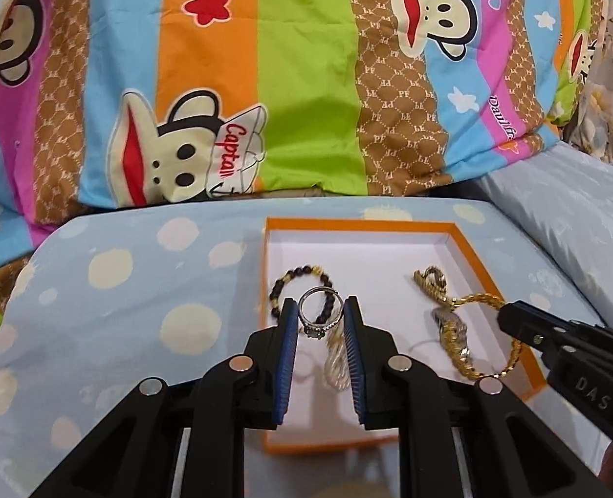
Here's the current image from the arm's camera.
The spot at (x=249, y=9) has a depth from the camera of 31.4 cm.
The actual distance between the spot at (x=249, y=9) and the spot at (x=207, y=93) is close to 14.2 cm.
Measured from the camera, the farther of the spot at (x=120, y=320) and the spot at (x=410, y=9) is the spot at (x=410, y=9).
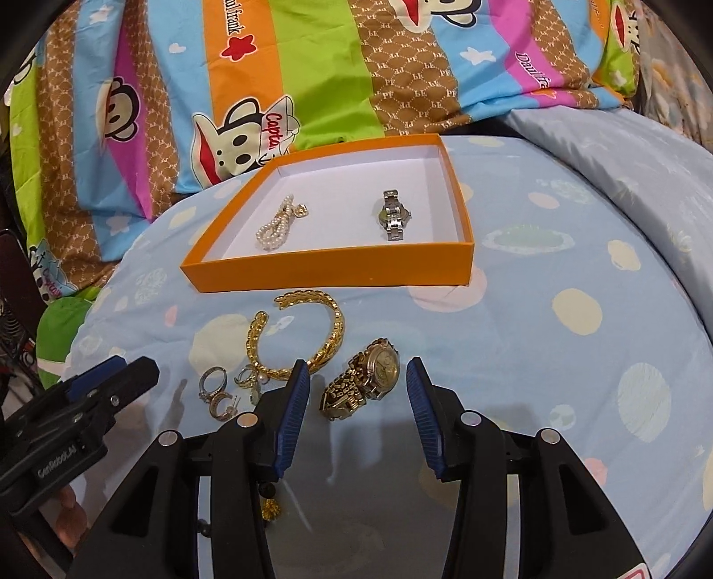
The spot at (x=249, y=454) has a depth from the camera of 6.4 cm.
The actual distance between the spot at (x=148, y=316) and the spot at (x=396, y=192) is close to 25.5 cm.
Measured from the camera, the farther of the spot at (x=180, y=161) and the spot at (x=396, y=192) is the spot at (x=180, y=161).
